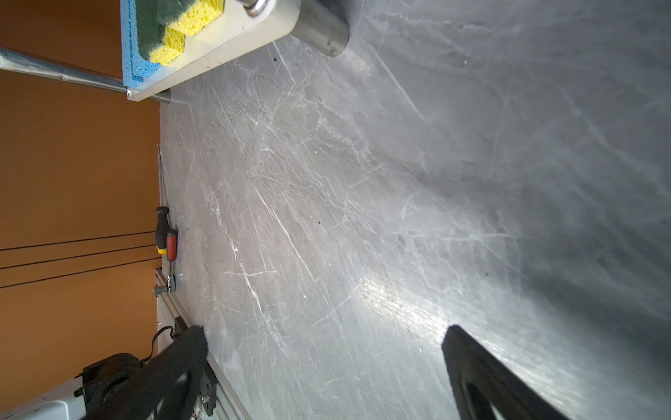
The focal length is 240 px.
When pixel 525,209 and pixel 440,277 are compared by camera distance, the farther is pixel 440,277.
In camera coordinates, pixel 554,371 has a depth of 10 cm.
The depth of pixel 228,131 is 31 cm.
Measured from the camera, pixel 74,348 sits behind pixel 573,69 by 47 cm.
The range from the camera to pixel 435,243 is 13 cm.
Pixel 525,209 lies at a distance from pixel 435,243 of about 4 cm.
